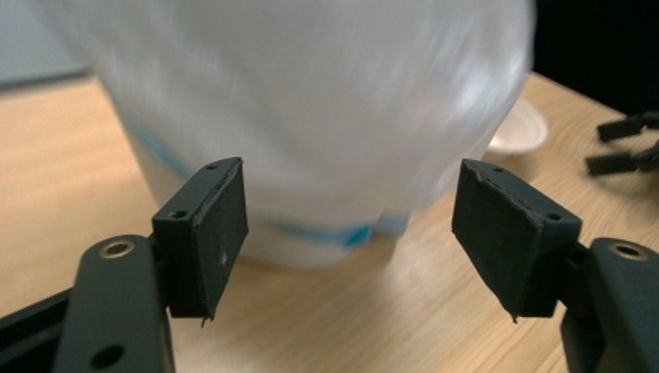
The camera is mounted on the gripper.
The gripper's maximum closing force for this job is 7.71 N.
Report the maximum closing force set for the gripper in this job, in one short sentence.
The maximum closing force is 7.71 N.
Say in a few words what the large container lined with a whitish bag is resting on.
A light wooden surface
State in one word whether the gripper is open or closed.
Open
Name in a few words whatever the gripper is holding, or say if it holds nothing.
Nothing, it's empty
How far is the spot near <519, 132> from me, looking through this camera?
15.0 inches
